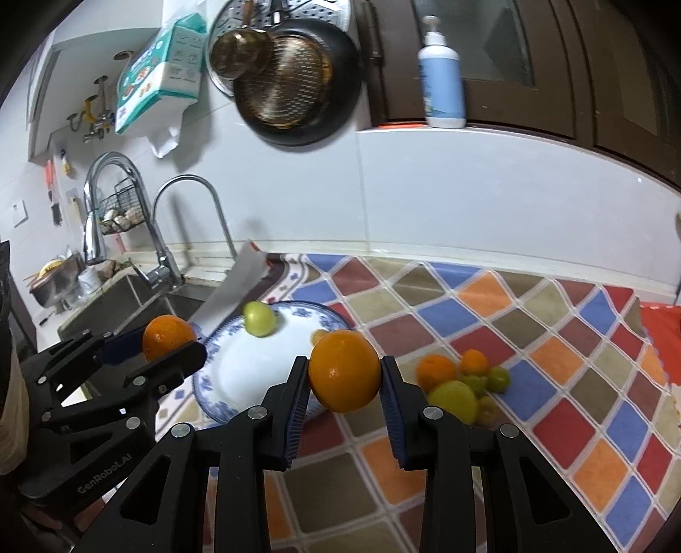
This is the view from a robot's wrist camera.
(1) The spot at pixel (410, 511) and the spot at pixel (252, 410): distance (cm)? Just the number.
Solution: 18.3
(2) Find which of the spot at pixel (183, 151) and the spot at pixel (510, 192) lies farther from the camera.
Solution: spot at pixel (183, 151)
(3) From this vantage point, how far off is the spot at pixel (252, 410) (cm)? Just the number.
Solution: 7.6
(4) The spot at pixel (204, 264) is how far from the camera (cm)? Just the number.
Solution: 61.5
